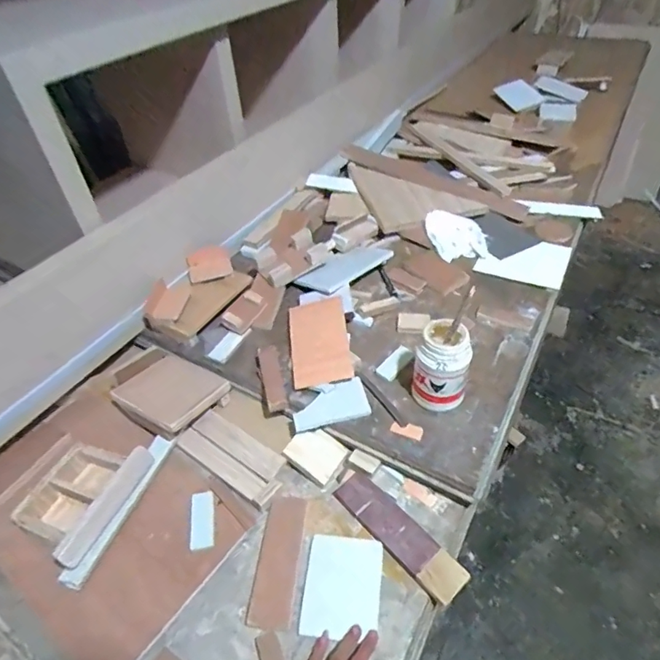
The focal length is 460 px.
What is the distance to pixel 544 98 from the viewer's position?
1.552 meters

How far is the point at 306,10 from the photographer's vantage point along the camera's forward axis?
1.168m

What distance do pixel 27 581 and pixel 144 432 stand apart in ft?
0.848

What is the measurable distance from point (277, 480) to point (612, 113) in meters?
1.638

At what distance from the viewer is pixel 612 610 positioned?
1.239 metres

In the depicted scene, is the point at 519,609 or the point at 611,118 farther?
the point at 611,118

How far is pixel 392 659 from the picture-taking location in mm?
532

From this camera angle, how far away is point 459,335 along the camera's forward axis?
63.2 centimetres

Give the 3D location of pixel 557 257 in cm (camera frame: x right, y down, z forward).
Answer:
(47.3, -15.0, 95.7)

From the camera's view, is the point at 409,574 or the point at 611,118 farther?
the point at 611,118

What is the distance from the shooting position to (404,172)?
1210 millimetres

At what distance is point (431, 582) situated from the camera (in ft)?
1.875

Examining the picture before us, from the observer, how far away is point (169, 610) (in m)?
0.569

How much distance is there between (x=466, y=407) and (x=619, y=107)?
4.745ft

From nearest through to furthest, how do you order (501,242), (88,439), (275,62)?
(88,439) → (501,242) → (275,62)

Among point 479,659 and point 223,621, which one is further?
point 479,659

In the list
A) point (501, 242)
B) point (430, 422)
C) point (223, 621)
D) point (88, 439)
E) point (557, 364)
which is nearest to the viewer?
point (223, 621)

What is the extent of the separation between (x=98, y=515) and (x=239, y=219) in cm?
75.0

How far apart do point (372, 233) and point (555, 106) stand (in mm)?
875

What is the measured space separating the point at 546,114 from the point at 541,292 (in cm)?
83.7

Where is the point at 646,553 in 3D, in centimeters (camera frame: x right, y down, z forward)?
(90.5, 64.1, 131.5)

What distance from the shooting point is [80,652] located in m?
0.549

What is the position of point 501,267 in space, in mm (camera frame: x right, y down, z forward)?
(352, -128, 944)
